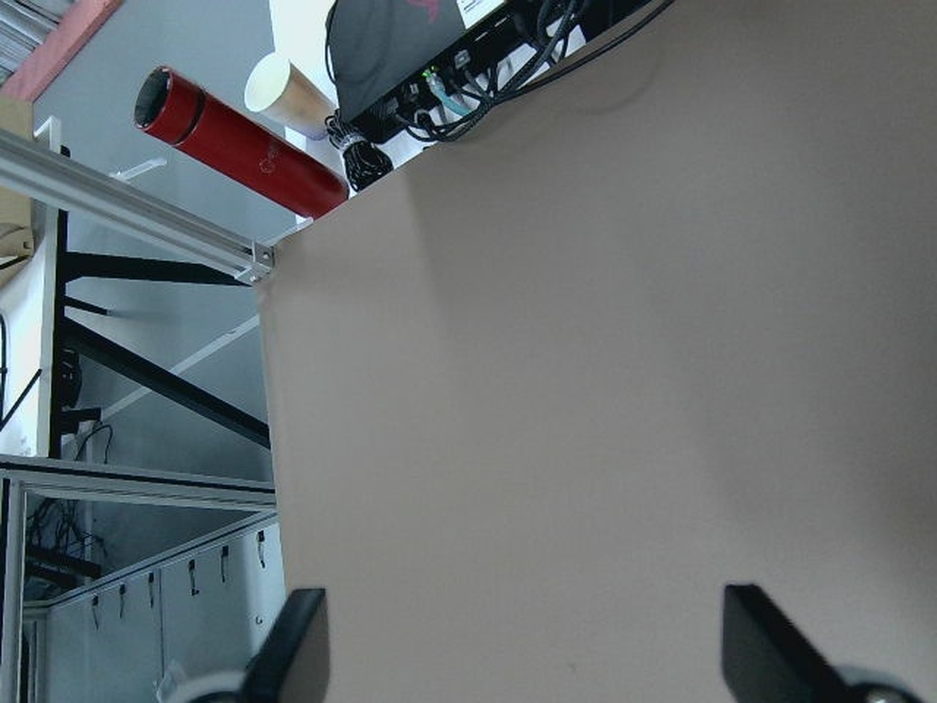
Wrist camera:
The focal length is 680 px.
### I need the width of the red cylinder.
Best guess: 58 mm.

